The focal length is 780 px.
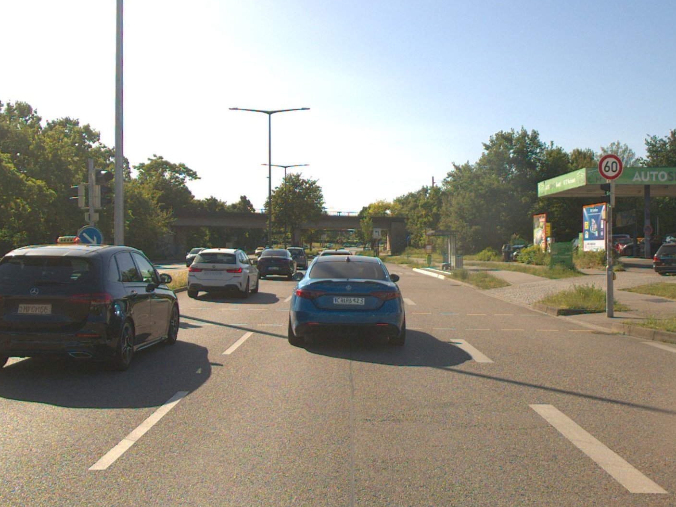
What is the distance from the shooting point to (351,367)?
10.4 meters

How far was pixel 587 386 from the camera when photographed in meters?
9.00

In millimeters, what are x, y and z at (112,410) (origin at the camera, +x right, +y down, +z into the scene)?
(-2145, 1424, 7493)

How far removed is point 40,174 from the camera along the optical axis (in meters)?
69.7

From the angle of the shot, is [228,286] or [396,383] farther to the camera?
[228,286]

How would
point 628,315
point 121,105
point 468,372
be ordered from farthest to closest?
point 121,105
point 628,315
point 468,372

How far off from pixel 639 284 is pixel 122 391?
78.7 feet

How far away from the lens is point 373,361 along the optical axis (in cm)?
1089

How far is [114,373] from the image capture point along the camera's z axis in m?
9.01

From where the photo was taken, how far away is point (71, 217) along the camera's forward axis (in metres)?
69.8

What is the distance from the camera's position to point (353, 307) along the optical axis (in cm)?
1135

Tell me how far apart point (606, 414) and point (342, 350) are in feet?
17.4

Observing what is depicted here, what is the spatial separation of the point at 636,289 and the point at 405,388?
19.8m

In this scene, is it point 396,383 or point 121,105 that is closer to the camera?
point 396,383

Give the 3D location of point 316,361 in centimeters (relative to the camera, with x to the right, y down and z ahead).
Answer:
(-30, 144, 1092)

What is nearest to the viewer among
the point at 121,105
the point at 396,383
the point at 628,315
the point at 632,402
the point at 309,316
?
the point at 632,402

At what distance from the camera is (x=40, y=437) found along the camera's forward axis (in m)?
6.39

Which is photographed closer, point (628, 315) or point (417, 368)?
point (417, 368)

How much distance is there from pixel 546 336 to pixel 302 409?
7946mm

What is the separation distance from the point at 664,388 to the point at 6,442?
689 centimetres

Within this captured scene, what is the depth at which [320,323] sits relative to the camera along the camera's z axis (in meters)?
11.4

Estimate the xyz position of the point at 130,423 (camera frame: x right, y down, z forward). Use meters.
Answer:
(-1.82, 1.42, 6.89)

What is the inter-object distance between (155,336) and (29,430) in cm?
579
